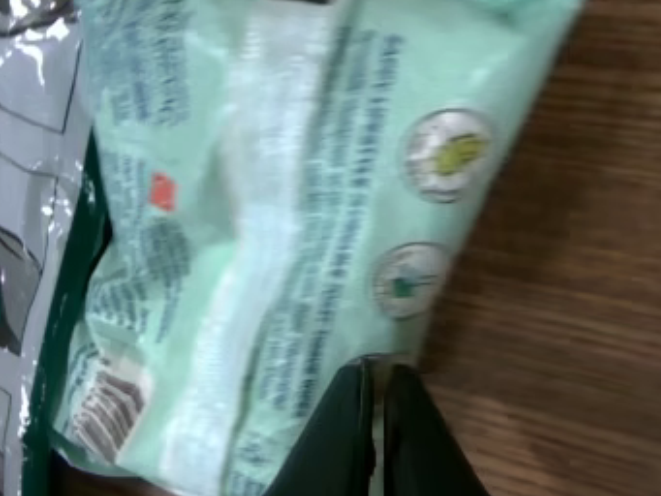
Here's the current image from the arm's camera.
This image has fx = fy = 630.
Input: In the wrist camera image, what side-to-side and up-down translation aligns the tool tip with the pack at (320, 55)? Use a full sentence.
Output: Getting the TCP in line with the pack at (320, 55) takes 7 mm to the left and 50 mm up.
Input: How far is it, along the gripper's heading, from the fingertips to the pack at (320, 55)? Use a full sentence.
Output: The forward offset of the pack at (320, 55) from the gripper's fingertips along the gripper's axis is 8 mm.
